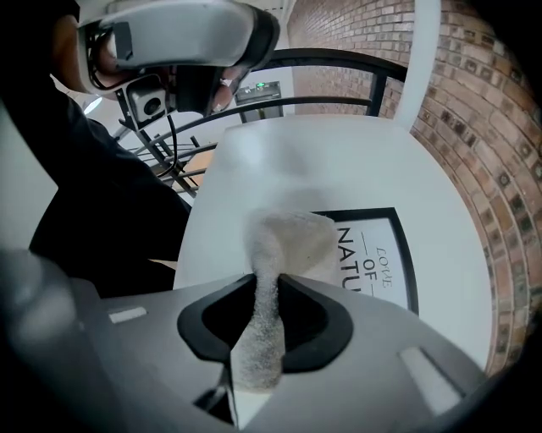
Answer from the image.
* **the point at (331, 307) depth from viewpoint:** 0.056 m
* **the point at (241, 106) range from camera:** 0.573 m
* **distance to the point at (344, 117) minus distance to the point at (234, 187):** 0.089 m
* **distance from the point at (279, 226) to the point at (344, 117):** 0.428 m
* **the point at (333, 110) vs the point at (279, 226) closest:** the point at (279, 226)
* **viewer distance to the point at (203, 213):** 0.207 m
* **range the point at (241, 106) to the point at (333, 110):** 1.458 m
